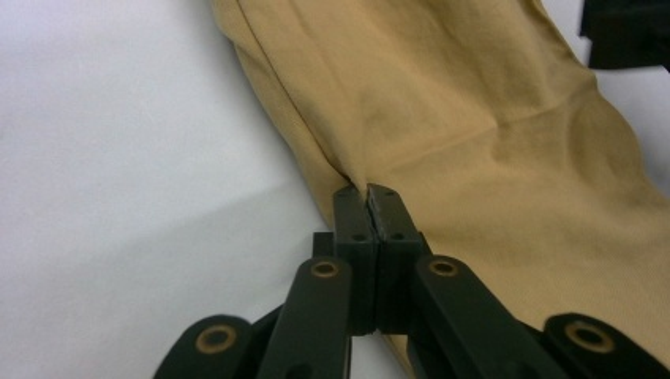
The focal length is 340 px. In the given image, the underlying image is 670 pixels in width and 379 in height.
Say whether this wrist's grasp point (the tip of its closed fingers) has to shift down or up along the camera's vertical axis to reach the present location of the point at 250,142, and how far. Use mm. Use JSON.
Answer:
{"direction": "up", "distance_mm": 24}

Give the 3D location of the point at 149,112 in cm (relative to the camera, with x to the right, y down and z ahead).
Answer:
(-5.9, -2.5, 10.9)

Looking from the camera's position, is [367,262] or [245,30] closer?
[367,262]

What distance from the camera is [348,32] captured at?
13.8 centimetres

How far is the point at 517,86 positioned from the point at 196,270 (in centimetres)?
16.6

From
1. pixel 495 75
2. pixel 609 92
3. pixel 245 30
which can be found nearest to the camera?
pixel 245 30

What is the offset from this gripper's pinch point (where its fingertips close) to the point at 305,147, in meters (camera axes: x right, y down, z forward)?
(-0.018, -0.020, -0.012)

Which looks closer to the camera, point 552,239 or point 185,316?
point 185,316

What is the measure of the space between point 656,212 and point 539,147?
0.082 m

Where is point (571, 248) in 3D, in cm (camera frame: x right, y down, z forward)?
(11.0, 2.7, 15.8)

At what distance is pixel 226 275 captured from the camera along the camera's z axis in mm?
103

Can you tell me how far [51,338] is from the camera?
83mm

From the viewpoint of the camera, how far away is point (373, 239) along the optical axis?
0.264ft

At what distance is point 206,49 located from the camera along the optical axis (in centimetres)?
12.5

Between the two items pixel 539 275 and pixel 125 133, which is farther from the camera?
pixel 539 275

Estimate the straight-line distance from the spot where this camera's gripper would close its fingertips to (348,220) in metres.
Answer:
0.030

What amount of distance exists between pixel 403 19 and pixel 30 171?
15.3 centimetres

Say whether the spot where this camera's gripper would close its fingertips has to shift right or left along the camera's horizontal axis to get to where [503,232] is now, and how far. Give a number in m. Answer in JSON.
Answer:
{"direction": "right", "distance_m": 0.059}

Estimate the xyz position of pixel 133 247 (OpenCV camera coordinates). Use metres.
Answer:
(-0.057, 0.016, 0.096)

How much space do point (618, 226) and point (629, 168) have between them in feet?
0.138

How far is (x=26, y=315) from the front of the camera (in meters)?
0.082

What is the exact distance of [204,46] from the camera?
12.5 centimetres

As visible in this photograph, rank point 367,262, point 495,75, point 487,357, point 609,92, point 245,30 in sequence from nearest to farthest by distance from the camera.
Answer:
point 487,357 < point 367,262 < point 245,30 < point 495,75 < point 609,92

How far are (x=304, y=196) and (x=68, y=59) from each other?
8.4cm

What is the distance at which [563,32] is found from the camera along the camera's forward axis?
23.6 centimetres

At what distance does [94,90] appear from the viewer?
105 mm
